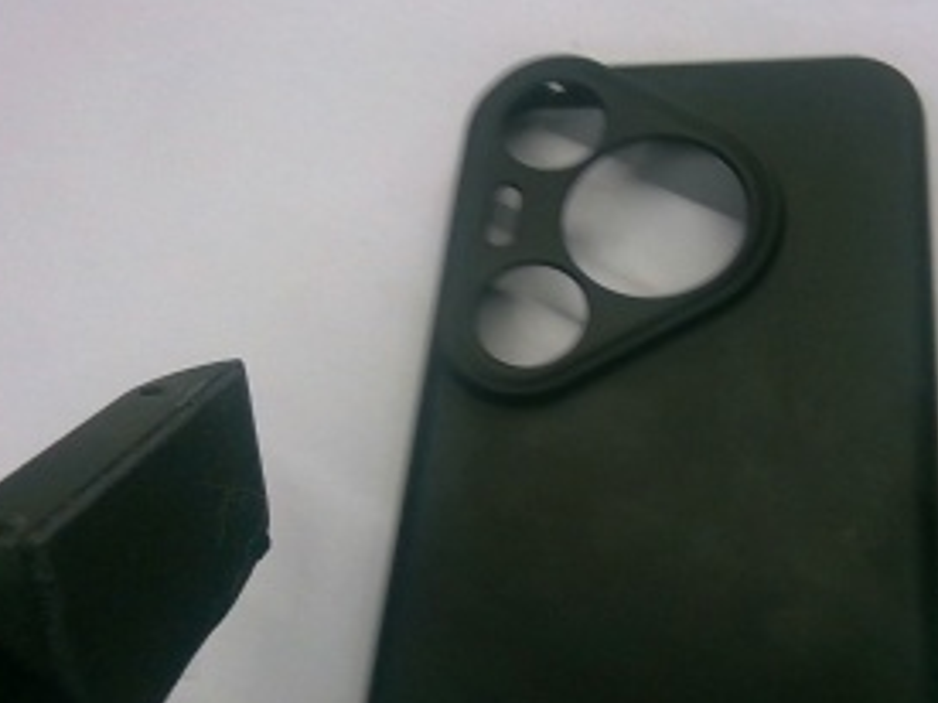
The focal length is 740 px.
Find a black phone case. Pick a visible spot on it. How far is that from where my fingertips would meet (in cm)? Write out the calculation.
Where the fingertips would meet: at (620, 445), depth ≈ 11.2 cm
Black phone case: at (677, 506), depth ≈ 10.4 cm
Forward = object depth − fingertip depth = 10.4 − 11.2 = -0.8 cm
Right of the fingertips ≈ 0.7 cm
Down from the fingertips ≈ 0.8 cm
Straight-line distance = √(forward² + right² + down²) = √((-0.8)² + 0.7² + 0.8²) = 1.3 cm
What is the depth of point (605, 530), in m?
0.10
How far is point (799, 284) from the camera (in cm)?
11.1
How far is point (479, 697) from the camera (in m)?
0.10
